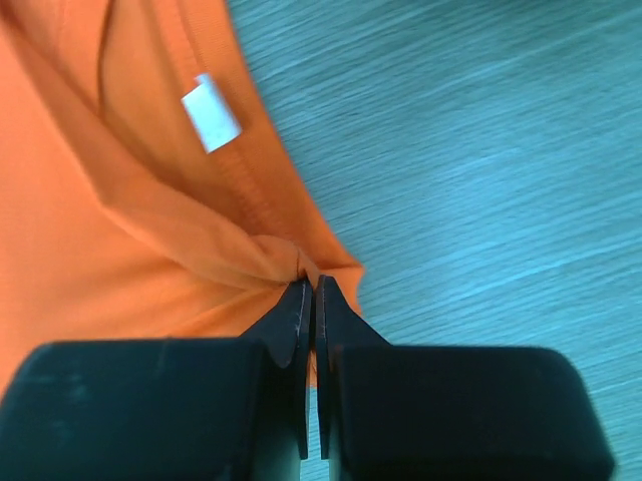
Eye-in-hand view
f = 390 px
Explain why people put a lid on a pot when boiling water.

A lid traps heat and steam, so the water boils sooner.

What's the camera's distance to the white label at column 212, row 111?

16.6 centimeters.

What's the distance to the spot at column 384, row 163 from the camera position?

17.2 centimeters.

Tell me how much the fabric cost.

Can't tell its price from a photo.

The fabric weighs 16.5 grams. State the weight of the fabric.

16.5 grams

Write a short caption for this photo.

A gripper pinches the edge of an orange cloth on a teal surface.

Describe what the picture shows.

Two dark gripper fingers are closed at the corner of a folded orange cloth with a small pale tag, lying on a blue-green surface with a streaky grain.

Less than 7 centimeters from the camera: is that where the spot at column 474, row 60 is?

No.

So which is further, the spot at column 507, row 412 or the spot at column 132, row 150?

The spot at column 132, row 150.

